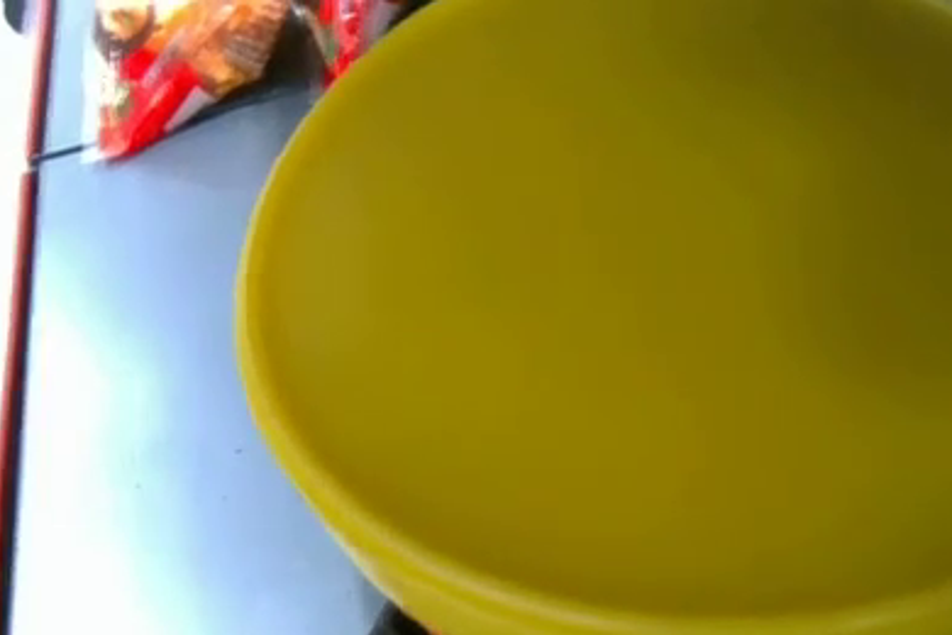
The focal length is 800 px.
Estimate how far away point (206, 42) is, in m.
0.44
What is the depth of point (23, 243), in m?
0.41
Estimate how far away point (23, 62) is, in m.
0.53
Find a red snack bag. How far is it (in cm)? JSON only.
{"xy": [184, 50], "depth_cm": 43.8}
